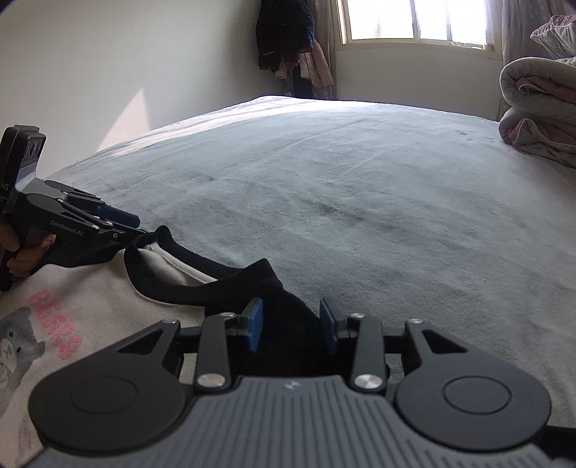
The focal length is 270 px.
Please estimate how far the surface at (214, 50) lies from the surface at (165, 144). (Unit: centimeters) Answer in a sentence. The Euclidean distance from the surface at (214, 50) to the surface at (165, 144) measures 167.2 centimeters.
Can you see whether the surface at (203, 98) or the surface at (342, 176) is farther from the camera? Answer in a sentence. Of the surface at (203, 98) and the surface at (342, 176), the camera is farther from the surface at (203, 98).
dist the surface at (181, 221) to the surface at (342, 176)? (Unit: centimeters) Answer in a sentence. The 3D distance between the surface at (181, 221) and the surface at (342, 176) comes to 21.6 centimeters.
Less than 40 centimeters between the lens and the surface at (165, 144)? No
